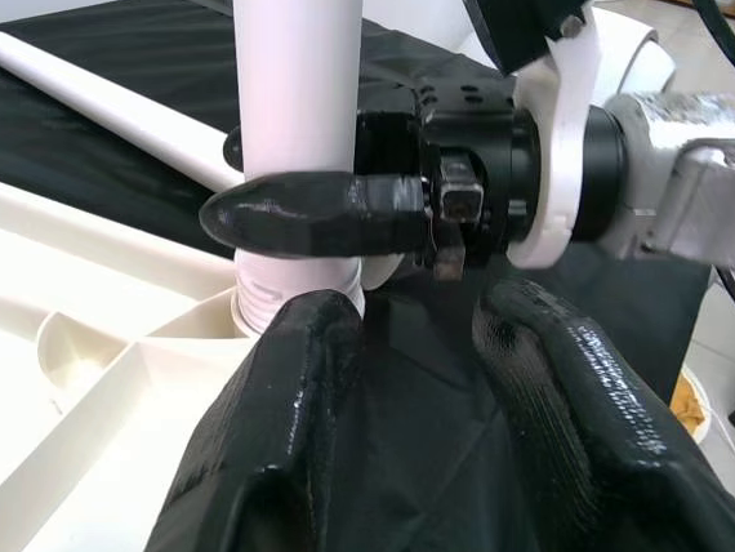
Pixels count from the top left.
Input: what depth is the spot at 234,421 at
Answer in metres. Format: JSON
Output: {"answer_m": 0.06}
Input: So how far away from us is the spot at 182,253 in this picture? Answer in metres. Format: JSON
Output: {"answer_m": 0.24}
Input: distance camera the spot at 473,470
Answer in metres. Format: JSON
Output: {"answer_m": 0.23}
